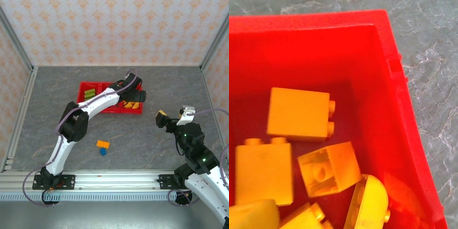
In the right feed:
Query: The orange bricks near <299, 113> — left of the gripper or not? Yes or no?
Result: Yes
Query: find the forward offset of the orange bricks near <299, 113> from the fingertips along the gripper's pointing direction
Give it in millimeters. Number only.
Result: 64
